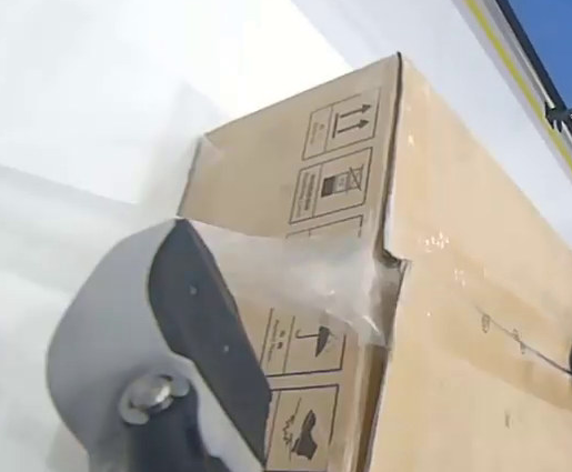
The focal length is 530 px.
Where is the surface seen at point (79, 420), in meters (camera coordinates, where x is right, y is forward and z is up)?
(-0.030, 0.091, -0.028)

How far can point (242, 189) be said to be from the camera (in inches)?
12.81

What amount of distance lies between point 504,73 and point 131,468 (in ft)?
9.582

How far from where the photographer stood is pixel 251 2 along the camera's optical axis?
1.487 feet

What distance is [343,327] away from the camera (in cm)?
22.4

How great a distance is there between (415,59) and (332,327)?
1.935 metres

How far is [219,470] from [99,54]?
0.324 metres

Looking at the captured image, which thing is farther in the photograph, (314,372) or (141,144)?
(141,144)

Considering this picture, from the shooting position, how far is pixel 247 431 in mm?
98

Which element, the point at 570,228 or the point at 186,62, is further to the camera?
the point at 570,228

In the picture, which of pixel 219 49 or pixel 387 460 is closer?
pixel 387 460

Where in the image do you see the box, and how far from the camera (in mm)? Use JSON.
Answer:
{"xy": [462, 273], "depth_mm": 276}

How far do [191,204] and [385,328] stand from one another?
180mm

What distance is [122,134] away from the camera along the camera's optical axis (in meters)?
0.357

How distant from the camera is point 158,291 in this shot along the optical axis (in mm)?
95

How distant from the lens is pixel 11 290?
0.989 feet

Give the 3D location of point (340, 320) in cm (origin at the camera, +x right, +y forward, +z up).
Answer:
(2.2, 22.7, -3.5)

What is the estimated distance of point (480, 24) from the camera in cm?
248.8
